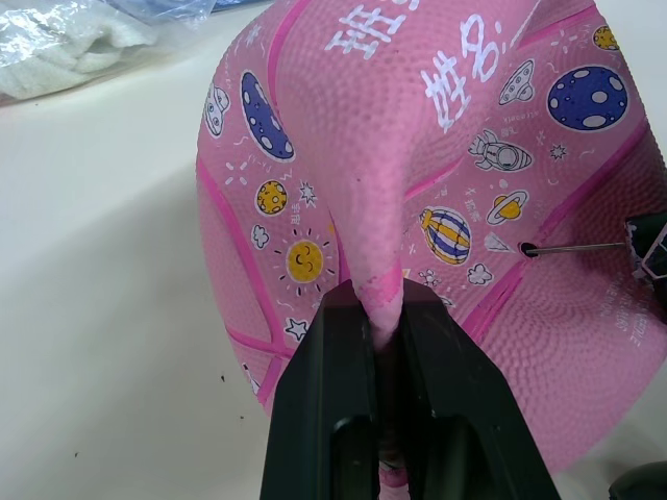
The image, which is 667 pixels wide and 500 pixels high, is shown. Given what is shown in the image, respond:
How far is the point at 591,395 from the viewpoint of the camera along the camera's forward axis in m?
0.11

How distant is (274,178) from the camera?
0.416ft

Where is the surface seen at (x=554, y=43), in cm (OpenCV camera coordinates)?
(8.6, -7.9, 15.4)

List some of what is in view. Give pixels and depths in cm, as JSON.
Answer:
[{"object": "ball", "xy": [374, 207], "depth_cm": 6.9}]

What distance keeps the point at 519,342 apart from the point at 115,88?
1.237 feet

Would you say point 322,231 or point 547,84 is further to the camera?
point 547,84

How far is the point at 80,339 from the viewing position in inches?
8.77

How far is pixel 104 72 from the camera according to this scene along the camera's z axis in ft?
1.18

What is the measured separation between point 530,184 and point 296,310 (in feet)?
0.34

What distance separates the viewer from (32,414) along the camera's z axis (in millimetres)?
202

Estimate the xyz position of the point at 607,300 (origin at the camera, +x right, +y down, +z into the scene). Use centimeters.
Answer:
(8.7, 1.6, 12.6)

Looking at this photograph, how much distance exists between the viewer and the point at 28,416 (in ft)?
0.66

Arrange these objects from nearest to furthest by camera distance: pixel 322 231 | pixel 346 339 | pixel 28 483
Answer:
pixel 346 339, pixel 322 231, pixel 28 483

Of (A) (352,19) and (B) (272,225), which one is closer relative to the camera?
(A) (352,19)

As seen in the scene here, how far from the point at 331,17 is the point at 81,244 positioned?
239mm

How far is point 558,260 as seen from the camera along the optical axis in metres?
0.14

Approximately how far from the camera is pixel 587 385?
0.10 m
